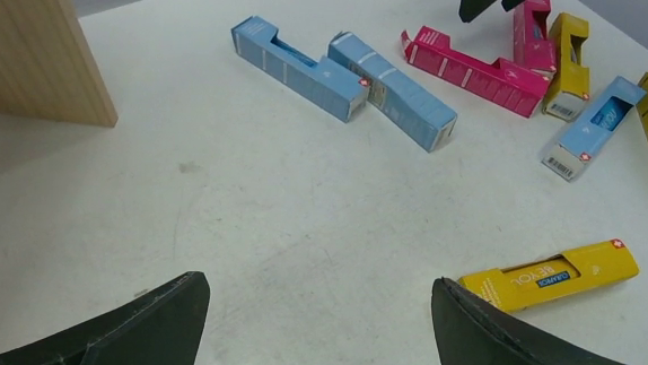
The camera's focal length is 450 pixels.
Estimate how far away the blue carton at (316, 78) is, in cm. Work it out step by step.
Physical span: about 16.6 cm
Endpoints: (234, 27), (362, 106)
Span in pixels = sqrt((362 - 234)^2 + (106 - 27)^2) = 150 px
Depth = focal length * physical span / span in pixels = 450 * 16.6 / 150 = 49.8 cm
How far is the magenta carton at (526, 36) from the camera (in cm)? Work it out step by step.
Physical span: about 3.9 cm
Endpoints: (514, 36), (546, 36)
Span in pixels = 546 - 514 = 32 px
Depth = focal length * physical span / span in pixels = 450 * 3.9 / 32 = 54.8 cm
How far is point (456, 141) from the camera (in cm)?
47.9
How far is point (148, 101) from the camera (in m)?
0.459
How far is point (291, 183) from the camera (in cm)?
42.8
